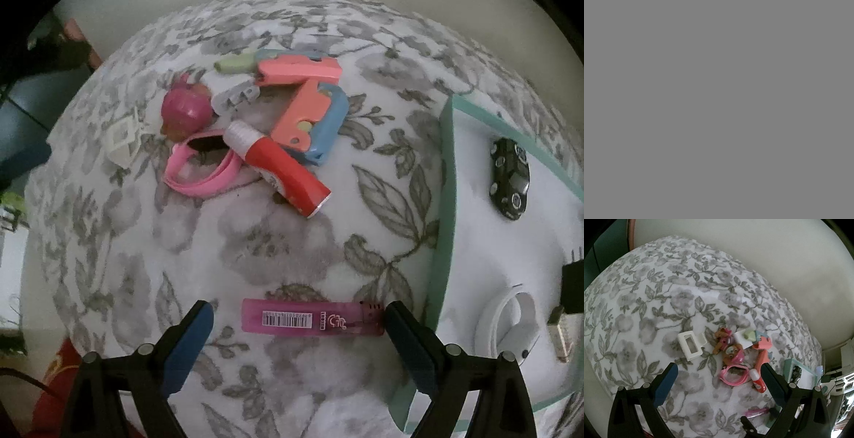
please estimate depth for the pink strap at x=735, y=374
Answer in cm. roughly 22.0 cm
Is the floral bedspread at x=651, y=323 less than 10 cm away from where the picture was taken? no
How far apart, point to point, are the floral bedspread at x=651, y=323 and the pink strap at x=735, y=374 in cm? roughly 22.1 cm
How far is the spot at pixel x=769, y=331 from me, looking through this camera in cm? roughly 29.6 cm
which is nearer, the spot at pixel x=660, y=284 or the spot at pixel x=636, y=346 the spot at pixel x=636, y=346
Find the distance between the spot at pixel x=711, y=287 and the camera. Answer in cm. roughly 28.4 cm
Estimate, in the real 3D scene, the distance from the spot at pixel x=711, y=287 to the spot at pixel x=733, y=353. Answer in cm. roughly 20.3 cm
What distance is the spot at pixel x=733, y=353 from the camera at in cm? roughly 19.3 cm
